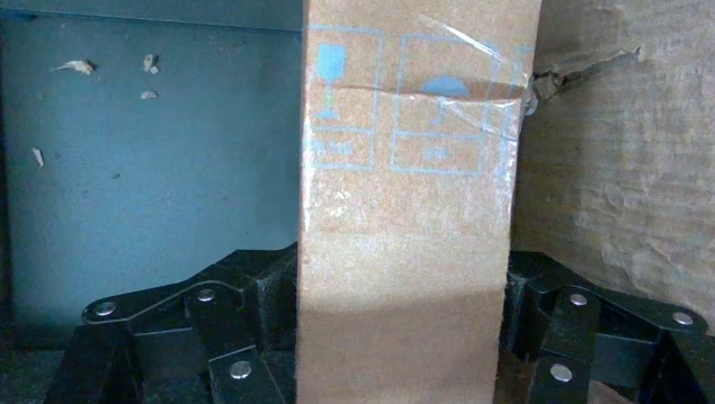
<question>Say whether point (124, 149) is located less than 130 mm from the camera that shot this. Answer yes or no.</question>
<answer>no</answer>
<question>What's the distance to point (16, 294) from the camera position? In mm, please. Number only.</question>
<answer>263</answer>
<question>Camera distance of point (463, 79)? In mm, please. Number only.</question>
<answer>115</answer>
